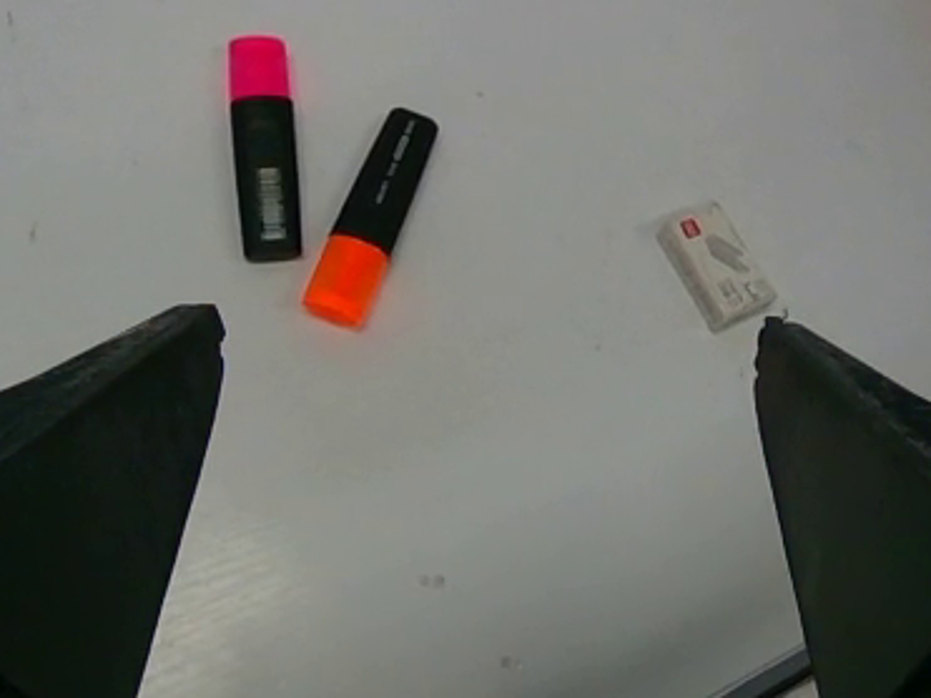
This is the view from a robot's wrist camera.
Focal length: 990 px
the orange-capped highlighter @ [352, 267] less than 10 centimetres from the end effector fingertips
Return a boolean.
False
